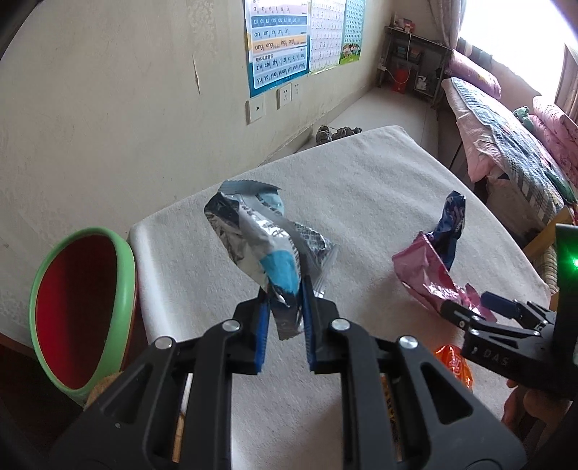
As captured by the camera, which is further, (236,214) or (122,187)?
(122,187)

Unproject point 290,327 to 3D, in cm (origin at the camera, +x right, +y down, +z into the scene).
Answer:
(0.1, 5.1, 10.6)

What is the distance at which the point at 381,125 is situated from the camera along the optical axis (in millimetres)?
1324

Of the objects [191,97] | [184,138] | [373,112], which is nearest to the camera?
[191,97]

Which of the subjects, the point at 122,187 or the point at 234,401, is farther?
the point at 122,187

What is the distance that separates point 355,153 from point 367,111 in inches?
55.16

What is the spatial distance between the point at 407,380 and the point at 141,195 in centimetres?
59.3

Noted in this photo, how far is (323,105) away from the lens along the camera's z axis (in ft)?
3.686

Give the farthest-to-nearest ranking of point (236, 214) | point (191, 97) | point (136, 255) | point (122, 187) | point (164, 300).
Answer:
point (191, 97), point (122, 187), point (136, 255), point (164, 300), point (236, 214)

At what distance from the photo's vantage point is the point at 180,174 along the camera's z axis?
0.554m

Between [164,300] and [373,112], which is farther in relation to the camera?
[373,112]

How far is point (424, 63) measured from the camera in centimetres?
157.9

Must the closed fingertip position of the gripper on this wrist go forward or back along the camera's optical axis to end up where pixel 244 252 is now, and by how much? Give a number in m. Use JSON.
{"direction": "back", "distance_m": 0.023}

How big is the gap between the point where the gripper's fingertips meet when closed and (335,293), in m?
0.106

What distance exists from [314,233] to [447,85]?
6.618 ft

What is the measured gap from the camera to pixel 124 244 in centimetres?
21.5

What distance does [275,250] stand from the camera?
100mm

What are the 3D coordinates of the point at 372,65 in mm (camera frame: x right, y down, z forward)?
(787, -1501, 1537)

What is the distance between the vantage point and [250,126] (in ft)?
2.355

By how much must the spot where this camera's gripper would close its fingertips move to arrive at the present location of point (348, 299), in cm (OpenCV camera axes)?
(6.3, 3.8, 8.4)

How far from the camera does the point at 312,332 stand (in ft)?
0.253

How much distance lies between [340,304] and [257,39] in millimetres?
728

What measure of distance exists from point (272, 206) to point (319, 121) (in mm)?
1197

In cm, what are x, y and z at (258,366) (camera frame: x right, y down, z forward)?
(-1.0, 4.7, 6.5)

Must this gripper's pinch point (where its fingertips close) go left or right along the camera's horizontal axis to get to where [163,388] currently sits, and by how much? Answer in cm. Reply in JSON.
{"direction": "left", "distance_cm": 3.6}

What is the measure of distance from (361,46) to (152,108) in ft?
5.032

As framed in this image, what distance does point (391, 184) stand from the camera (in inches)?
12.41
